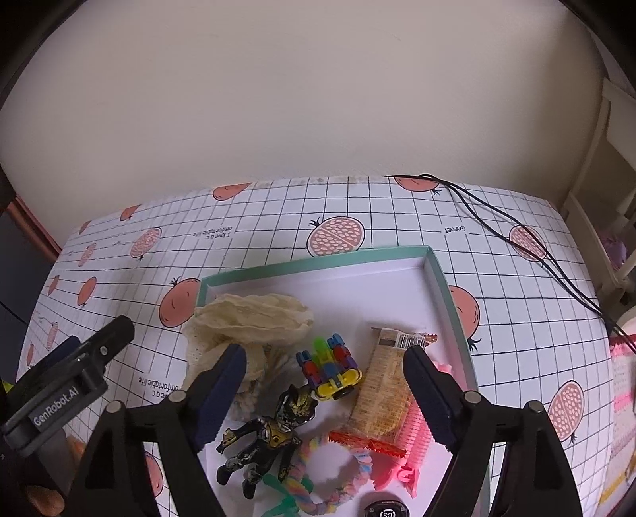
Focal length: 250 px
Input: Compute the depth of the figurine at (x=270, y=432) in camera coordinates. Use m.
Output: 0.147 meters
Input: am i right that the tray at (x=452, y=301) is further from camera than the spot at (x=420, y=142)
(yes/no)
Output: no
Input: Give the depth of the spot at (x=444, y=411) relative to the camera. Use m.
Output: 0.064 meters
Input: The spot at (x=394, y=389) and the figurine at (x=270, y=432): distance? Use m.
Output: 0.093 meters
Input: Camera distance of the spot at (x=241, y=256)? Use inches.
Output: 11.2 inches
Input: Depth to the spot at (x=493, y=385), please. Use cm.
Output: 16.6 centimeters
